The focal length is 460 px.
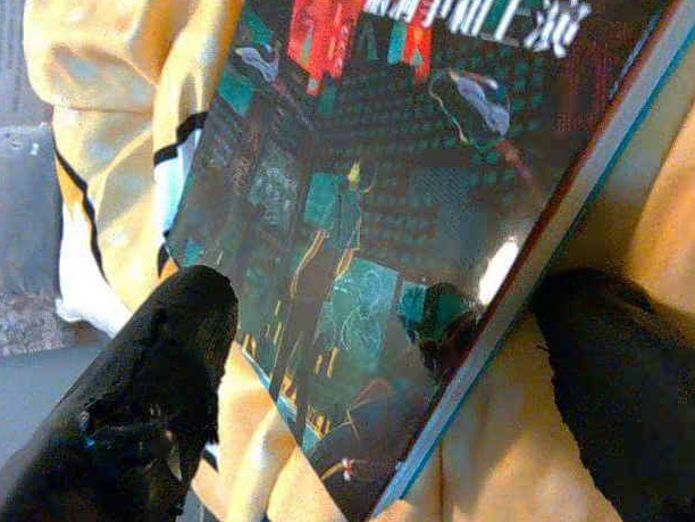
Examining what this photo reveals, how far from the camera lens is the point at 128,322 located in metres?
0.076

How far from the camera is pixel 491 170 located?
0.081 m

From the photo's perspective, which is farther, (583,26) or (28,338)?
(28,338)

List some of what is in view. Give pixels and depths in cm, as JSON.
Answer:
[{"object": "book", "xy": [396, 214], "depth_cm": 10.0}]

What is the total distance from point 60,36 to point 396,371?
22.4 cm

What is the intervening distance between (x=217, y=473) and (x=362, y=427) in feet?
0.241

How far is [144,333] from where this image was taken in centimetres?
7.1

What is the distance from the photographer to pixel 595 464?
0.078 m

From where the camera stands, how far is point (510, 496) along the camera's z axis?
102 millimetres

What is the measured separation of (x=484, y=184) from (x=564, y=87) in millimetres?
20

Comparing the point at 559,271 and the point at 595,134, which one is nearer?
the point at 595,134

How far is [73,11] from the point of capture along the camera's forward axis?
0.684 feet

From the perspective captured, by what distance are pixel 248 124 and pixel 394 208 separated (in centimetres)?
7.6

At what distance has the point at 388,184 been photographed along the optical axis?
4.01 inches

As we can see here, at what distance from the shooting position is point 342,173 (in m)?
0.115

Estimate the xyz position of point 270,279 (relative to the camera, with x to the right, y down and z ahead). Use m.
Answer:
(-0.024, 0.006, 0.141)

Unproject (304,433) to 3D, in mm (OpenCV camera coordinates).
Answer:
(-11, 46, 124)

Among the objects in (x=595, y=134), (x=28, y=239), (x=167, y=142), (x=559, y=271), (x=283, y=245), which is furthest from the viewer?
(x=28, y=239)
